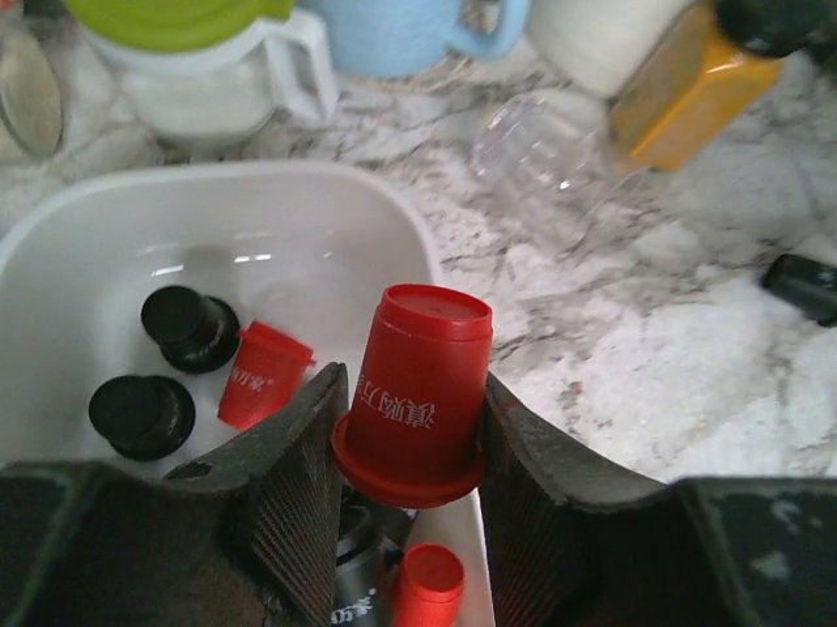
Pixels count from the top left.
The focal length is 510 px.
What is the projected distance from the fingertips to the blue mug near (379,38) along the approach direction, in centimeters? 19.7
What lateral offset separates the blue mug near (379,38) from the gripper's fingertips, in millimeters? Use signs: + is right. -14
